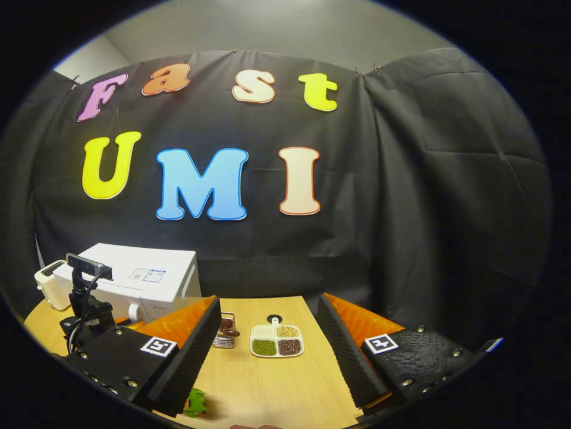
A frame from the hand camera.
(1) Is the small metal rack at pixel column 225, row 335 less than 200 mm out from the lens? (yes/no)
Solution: No
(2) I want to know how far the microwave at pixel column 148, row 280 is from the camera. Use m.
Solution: Depth: 0.329 m.
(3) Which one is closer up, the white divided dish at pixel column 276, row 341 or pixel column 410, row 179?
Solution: It's the white divided dish at pixel column 276, row 341.
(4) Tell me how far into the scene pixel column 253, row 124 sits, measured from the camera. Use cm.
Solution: Maybe 65.1 cm.
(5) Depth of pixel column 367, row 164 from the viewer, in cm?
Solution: Depth: 75.4 cm.
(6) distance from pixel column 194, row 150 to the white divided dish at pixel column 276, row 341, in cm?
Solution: Approximately 76.5 cm.
